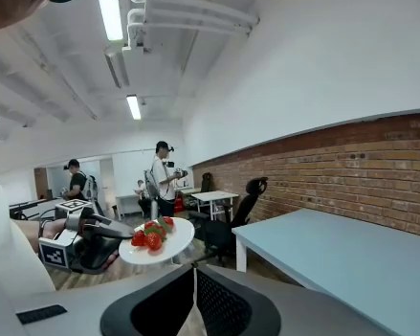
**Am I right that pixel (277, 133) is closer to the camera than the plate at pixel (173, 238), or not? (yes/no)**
No.

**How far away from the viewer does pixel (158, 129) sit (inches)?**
~182.0 in.

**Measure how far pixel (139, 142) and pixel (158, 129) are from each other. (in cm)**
~74.9 cm.

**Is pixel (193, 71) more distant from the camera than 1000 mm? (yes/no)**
Yes.

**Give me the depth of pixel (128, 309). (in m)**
~0.039 m.

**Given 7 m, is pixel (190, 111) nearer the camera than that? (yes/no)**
Yes.

